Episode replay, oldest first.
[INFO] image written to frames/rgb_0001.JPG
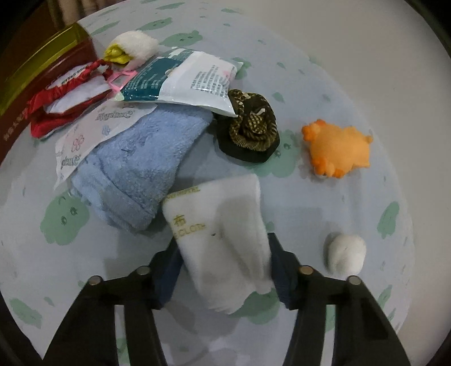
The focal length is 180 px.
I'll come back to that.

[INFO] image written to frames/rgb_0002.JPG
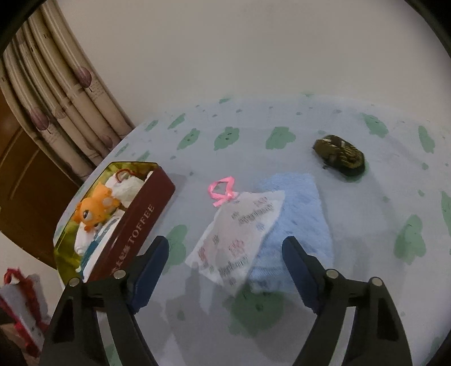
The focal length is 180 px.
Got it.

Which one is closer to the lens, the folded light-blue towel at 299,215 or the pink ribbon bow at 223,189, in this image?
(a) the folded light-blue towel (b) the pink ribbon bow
(a)
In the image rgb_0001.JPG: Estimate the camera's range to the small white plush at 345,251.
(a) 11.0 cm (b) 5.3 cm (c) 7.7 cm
(a)
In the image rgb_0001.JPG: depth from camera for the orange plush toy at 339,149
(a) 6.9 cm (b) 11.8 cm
(b)
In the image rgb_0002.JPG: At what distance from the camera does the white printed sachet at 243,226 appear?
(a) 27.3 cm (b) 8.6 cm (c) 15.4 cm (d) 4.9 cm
(c)
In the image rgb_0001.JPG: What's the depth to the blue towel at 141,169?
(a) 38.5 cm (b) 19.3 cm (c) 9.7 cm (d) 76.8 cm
(c)
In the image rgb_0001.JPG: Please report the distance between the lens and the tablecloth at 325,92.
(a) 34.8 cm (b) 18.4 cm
(b)
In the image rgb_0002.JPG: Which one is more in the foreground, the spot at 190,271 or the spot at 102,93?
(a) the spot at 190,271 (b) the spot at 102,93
(a)
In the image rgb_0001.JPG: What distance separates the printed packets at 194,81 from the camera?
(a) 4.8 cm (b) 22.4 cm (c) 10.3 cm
(c)
